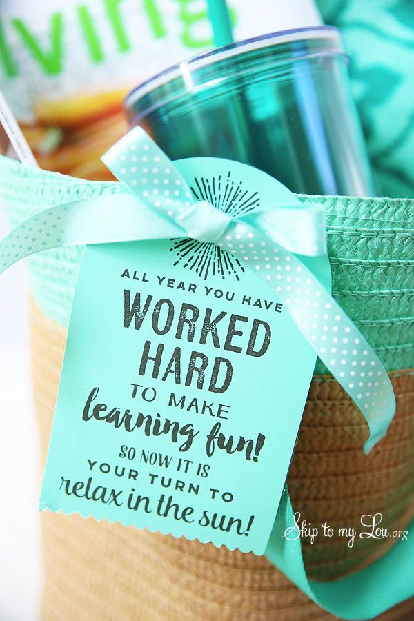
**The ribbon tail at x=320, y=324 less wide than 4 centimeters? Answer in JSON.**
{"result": true}

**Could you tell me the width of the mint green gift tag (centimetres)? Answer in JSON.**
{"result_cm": 9.6}

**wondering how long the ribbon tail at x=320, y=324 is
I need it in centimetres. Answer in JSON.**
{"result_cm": 9.6}

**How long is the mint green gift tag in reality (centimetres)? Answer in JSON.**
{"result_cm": 14.8}

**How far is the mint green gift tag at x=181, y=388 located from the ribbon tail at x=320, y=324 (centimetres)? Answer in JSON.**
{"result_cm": 6.1}

